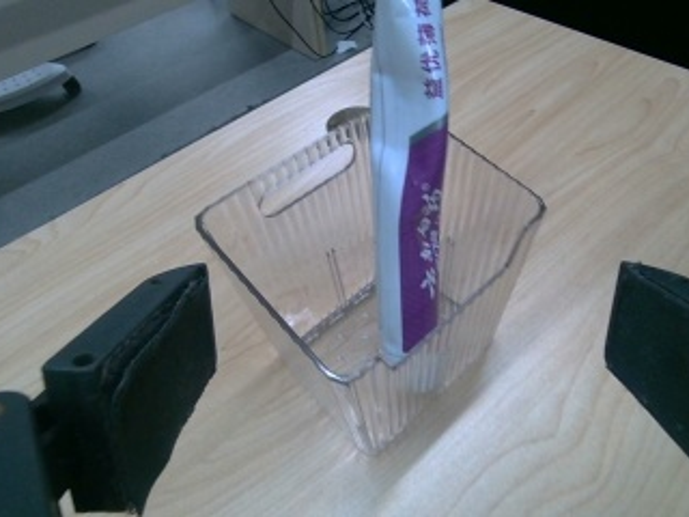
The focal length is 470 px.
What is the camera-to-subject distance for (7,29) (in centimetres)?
108.1

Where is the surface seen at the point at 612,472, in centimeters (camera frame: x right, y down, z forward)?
(12.5, 10.0, 21.3)

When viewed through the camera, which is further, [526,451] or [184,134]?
[184,134]

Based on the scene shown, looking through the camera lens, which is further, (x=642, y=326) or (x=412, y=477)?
(x=412, y=477)

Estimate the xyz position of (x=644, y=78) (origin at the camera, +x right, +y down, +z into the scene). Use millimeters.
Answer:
(261, -156, 394)

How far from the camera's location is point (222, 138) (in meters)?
0.405

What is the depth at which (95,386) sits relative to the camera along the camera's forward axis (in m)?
0.059

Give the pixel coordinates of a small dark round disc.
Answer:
(341, 119)

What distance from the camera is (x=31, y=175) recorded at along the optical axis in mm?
1434

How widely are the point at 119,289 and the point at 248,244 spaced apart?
15.6cm

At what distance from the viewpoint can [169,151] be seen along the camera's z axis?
1430mm

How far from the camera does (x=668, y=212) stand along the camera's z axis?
0.992ft

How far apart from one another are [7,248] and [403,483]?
32.7 centimetres

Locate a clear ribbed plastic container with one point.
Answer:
(293, 246)

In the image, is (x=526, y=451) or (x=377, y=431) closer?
(x=377, y=431)

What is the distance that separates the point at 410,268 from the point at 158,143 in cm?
143.7

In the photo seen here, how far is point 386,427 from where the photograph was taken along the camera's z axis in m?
0.211

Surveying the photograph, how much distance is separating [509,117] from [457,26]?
164 millimetres

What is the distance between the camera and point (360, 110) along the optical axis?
41.0 cm
